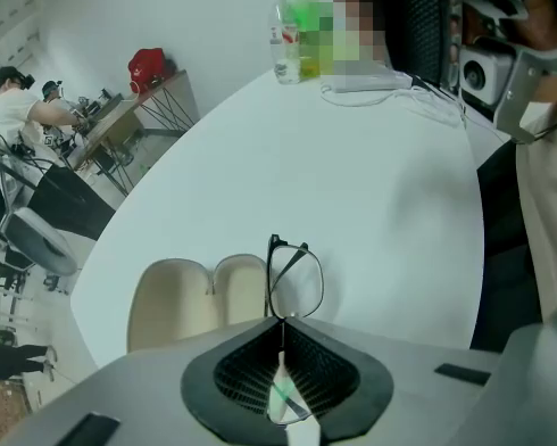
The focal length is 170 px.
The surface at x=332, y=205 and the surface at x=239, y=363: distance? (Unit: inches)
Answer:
7.6
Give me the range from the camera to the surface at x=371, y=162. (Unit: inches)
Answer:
9.3
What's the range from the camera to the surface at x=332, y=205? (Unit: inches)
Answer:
8.3
